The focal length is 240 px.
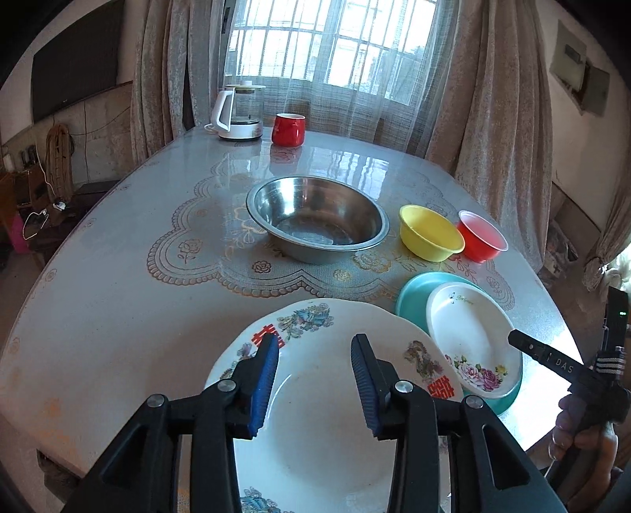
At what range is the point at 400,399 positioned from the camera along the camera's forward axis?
0.071 metres

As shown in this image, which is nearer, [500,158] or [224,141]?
[224,141]

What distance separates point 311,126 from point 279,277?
3.291 ft

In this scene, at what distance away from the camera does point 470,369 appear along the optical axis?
8.07 inches

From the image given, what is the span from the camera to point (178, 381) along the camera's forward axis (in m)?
0.164

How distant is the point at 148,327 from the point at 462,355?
0.322m

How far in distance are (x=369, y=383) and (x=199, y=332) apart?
0.171m

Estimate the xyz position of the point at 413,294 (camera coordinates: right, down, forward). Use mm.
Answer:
(117, 22, 266)

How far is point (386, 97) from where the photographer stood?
885 mm

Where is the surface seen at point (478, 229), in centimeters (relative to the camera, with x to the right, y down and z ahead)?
(32.7, -9.2, 39.5)

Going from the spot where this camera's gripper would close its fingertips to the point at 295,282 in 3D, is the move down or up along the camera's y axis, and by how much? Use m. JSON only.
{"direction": "up", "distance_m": 0.027}

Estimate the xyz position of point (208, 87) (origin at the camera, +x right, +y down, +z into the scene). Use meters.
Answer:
(-0.453, -0.808, 0.734)

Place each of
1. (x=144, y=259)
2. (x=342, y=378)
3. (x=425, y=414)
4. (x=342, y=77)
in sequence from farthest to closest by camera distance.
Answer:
(x=342, y=77) > (x=144, y=259) > (x=342, y=378) > (x=425, y=414)

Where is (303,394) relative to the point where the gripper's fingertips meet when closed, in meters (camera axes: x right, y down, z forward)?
(-0.007, 0.056, 0.041)

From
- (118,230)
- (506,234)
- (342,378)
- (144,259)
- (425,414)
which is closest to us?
(425,414)

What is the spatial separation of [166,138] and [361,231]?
1154 millimetres

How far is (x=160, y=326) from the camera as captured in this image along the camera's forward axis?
0.634 ft

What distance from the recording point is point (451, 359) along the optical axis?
21.1 cm

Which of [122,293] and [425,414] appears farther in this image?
[122,293]

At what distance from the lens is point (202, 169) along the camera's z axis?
1.405ft

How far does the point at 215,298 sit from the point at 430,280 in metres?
0.258

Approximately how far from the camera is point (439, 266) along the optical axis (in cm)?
33.4

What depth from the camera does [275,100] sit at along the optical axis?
86.9cm

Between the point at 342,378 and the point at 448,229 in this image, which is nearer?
the point at 342,378

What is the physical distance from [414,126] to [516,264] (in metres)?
0.889

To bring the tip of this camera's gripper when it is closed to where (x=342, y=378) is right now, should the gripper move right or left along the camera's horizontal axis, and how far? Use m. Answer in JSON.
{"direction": "right", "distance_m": 0.023}

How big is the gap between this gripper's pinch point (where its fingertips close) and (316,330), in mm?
61
